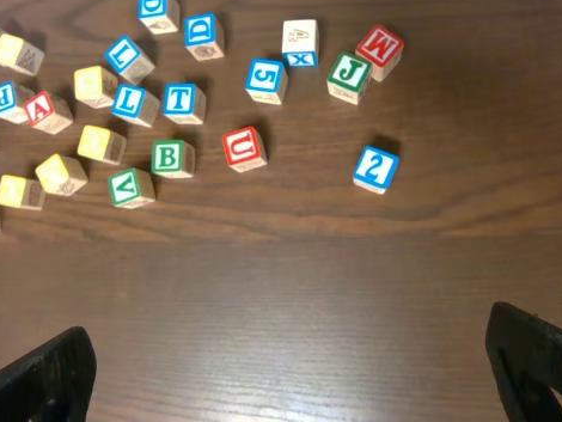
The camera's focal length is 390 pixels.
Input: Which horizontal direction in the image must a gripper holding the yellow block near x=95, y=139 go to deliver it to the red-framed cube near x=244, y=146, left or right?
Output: right
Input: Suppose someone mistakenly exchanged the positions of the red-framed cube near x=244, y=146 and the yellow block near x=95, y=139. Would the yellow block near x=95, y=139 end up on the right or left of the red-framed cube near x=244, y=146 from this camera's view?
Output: right
